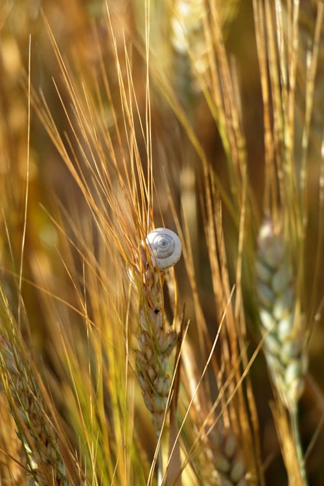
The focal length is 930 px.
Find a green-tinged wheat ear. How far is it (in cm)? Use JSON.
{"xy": [155, 321], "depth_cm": 27.8}
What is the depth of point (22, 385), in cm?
28.2
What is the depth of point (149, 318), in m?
0.273
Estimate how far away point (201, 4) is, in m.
0.416
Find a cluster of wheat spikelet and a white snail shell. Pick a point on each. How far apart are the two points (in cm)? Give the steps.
Cluster of wheat spikelet: at (280, 315), depth ≈ 36.5 cm
White snail shell: at (164, 247), depth ≈ 26.4 cm
Difference across the image ≈ 5.4 cm
Depth difference = 36.5 - 26.4 = 10.1 cm
Straight-line distance = √(difference across the image² + depth difference²) = √(5.4² + 10.1²) = 11.5 cm
